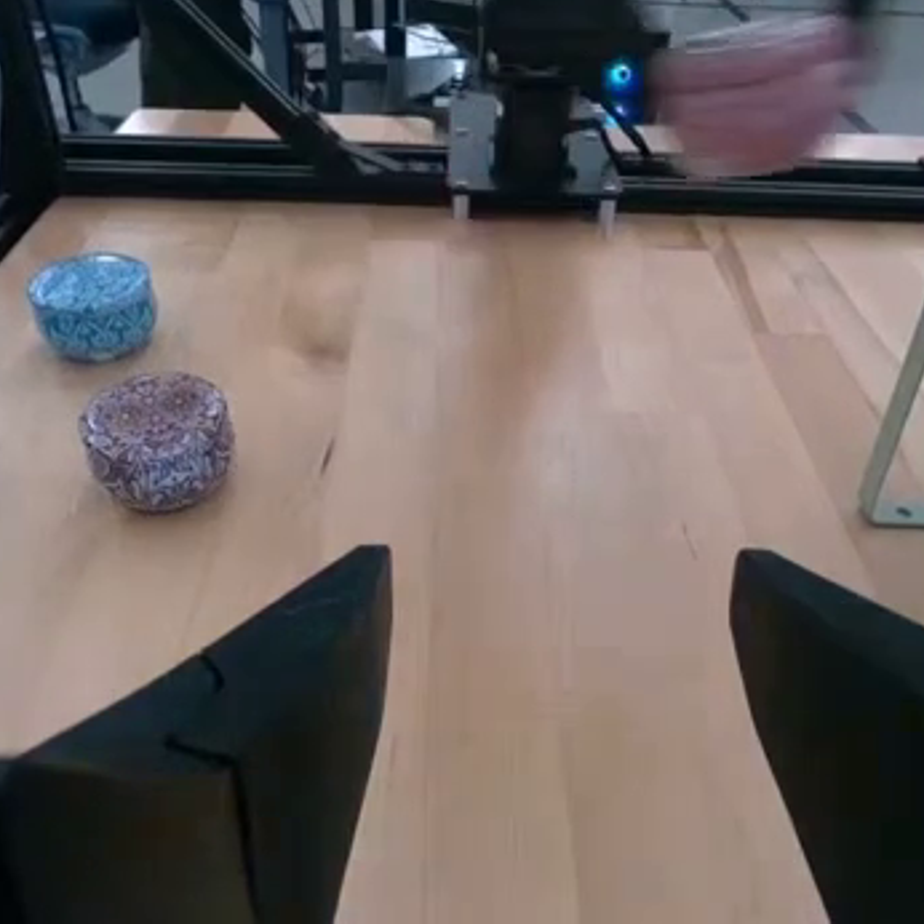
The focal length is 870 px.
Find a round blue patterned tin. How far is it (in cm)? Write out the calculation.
Pixel: (94, 300)
Endpoints: (37, 320), (151, 295)
Size in pixels = √((151 − 37)² + (320 − 295)²) = 117 px
Real size ≈ 5.9 cm
Depth = focal length × real size / size in pixels = 870 × 5.9 / 117 = 43.9 cm
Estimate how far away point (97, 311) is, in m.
0.45
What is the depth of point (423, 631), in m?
0.34
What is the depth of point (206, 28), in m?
0.57
